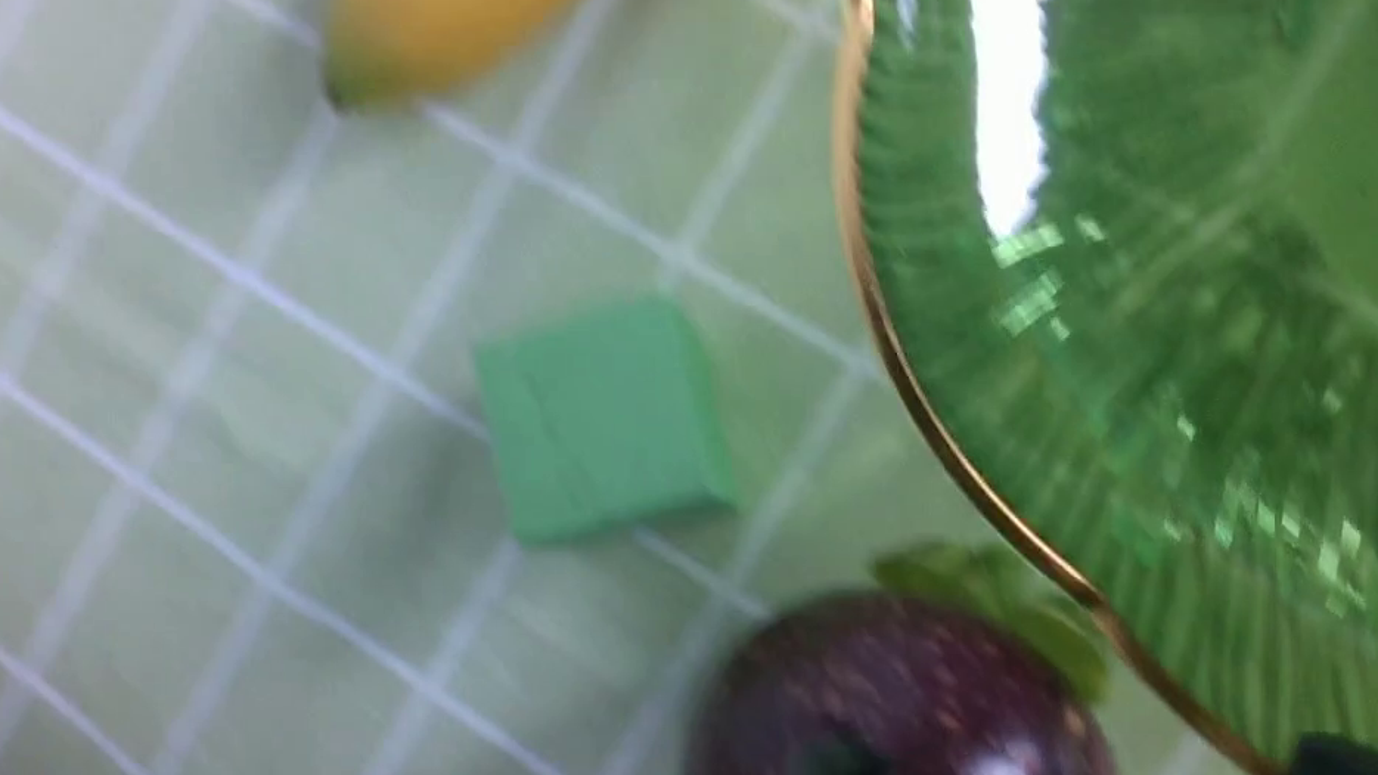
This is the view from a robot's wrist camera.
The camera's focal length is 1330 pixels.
### To grasp the green block, what opening width is needed?
a: 68 millimeters b: 39 millimeters
b

### I want to know how far the green block is from the camera.
a: 375 millimeters b: 222 millimeters c: 635 millimeters
b

